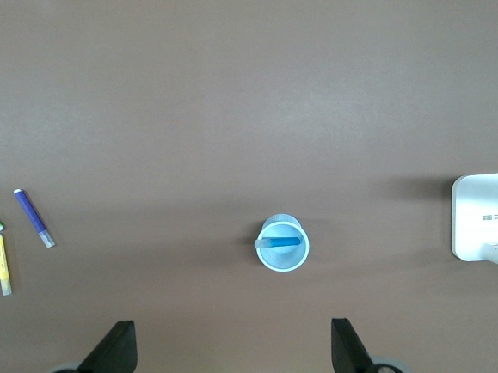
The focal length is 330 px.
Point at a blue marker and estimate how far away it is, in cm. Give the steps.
Location: (21, 196)
Opposite edges: (16, 189), (51, 246)
Apparent size = √((51 - 16)² + (246 - 189)²) = 67 px
Actual size ≈ 13.4 cm
Distance = focal length × actual size / apparent size = 330 × 13.4 / 67 = 66.0 cm
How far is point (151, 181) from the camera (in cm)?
66.2
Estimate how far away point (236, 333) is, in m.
0.706
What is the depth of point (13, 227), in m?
0.689
